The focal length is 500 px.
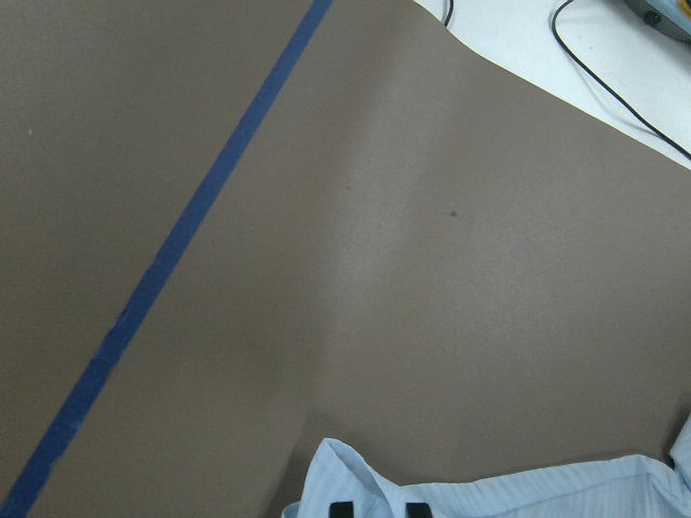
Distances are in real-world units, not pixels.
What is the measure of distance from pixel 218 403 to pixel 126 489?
4.6 centimetres

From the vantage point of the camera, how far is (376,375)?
237 millimetres

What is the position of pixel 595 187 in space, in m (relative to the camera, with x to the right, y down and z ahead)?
(0.155, -0.046, 0.312)

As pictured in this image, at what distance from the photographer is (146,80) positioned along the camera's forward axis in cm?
25.7

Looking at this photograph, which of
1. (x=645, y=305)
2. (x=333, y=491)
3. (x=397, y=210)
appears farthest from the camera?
(x=645, y=305)

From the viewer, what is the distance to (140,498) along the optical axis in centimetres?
19.6

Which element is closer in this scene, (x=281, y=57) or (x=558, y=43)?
(x=281, y=57)

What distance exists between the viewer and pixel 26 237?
0.22 metres

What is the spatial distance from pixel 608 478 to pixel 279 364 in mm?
174

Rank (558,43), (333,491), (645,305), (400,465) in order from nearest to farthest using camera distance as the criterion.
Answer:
(333,491), (400,465), (645,305), (558,43)

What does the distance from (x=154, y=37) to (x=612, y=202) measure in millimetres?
283

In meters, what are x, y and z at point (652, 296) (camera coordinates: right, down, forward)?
(0.180, 0.020, 0.295)

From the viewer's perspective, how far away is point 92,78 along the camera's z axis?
0.25 meters

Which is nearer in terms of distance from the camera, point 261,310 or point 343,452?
point 343,452

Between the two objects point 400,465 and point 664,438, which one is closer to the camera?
point 400,465

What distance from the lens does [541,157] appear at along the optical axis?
1.012 ft

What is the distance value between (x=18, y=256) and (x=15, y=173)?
40 millimetres

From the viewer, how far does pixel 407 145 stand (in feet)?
0.94

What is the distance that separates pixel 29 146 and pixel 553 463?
290 mm

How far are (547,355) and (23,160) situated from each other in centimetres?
27.3

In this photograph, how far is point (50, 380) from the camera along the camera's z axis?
20.1cm

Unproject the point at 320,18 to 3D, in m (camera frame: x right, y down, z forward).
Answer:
(-0.015, -0.145, 0.300)

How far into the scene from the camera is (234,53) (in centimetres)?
27.6
